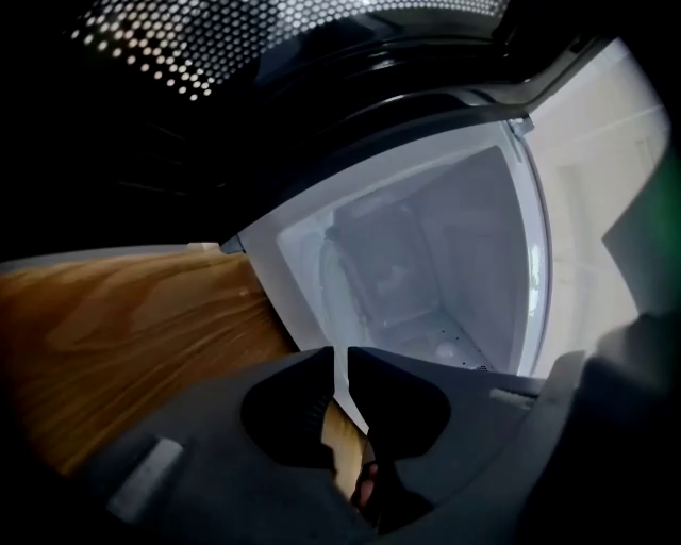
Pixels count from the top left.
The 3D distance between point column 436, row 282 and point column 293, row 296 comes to 36.8 centimeters.
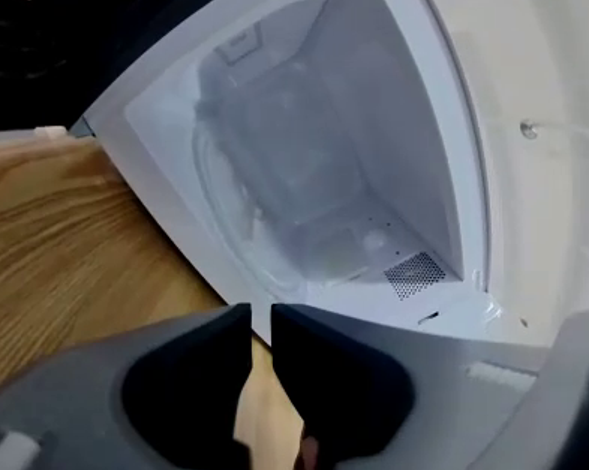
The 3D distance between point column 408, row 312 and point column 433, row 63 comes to 23.9 centimeters.
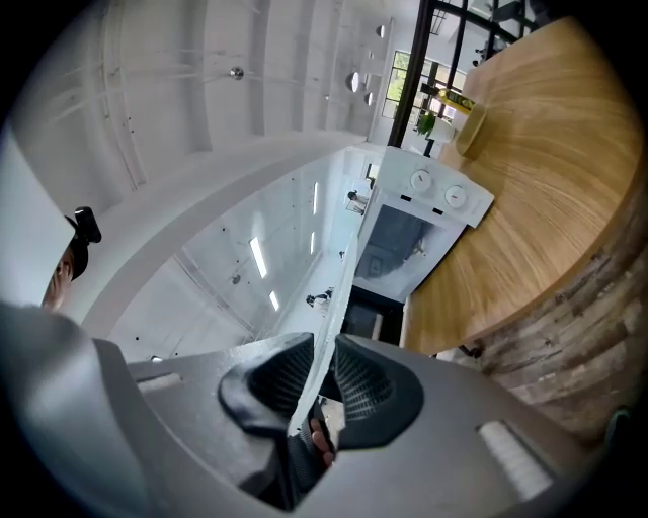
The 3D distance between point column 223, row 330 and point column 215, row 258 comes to 198.0 centimeters.
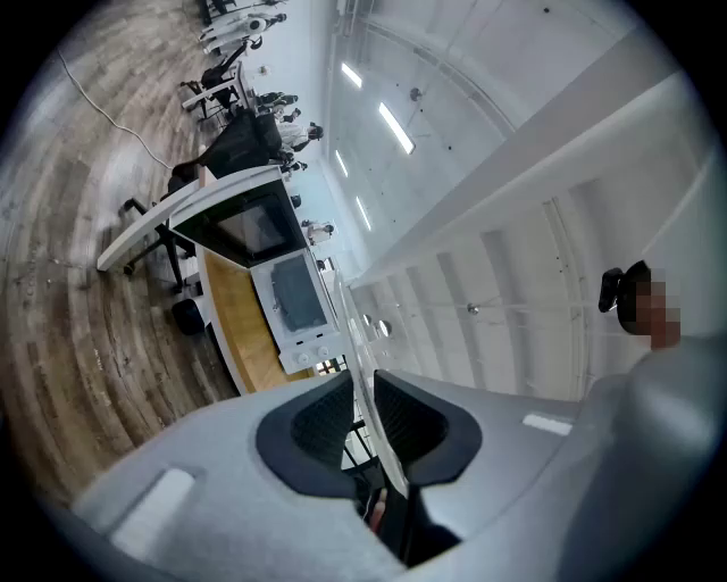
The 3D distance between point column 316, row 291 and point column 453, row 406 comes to 64.6 centimeters.
